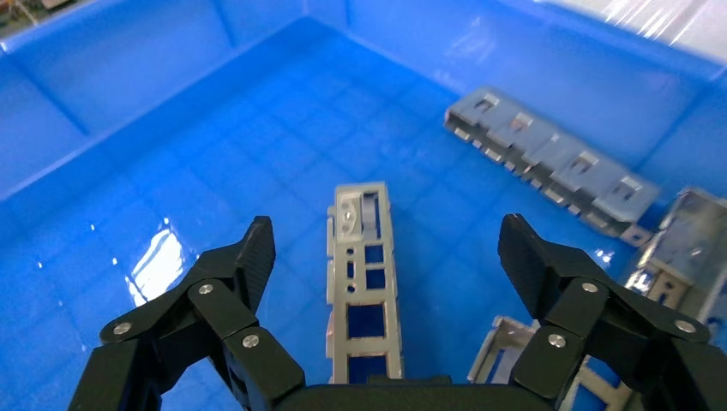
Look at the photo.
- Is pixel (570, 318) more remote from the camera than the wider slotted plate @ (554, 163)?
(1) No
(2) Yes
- 1
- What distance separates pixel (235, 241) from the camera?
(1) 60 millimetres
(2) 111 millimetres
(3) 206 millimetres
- 3
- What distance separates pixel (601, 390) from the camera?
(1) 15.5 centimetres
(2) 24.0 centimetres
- 1
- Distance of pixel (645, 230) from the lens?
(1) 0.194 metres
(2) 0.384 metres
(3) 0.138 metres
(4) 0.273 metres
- 1
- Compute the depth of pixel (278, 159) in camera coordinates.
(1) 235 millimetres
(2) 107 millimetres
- 1
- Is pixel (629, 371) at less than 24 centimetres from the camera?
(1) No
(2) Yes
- 2
